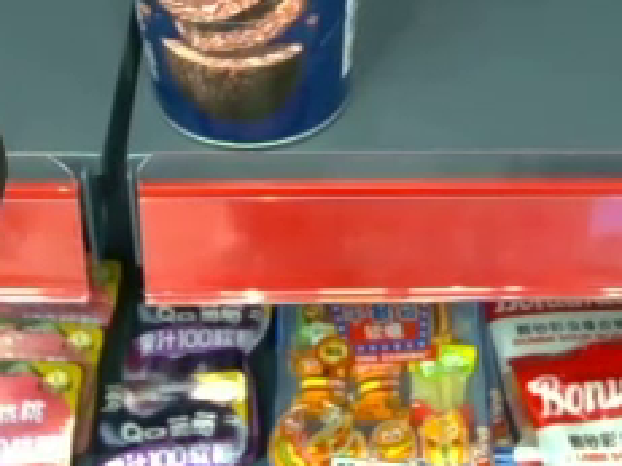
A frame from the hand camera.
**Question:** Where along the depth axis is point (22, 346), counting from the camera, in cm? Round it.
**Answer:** 66 centimeters

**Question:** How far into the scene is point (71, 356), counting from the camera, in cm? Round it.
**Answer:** 65 centimeters

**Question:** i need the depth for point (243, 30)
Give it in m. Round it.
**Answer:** 0.24 meters

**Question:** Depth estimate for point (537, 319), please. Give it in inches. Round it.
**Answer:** 27 inches

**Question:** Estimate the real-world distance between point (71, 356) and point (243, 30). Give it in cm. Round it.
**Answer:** 46 centimeters

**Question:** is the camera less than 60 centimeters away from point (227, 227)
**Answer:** yes

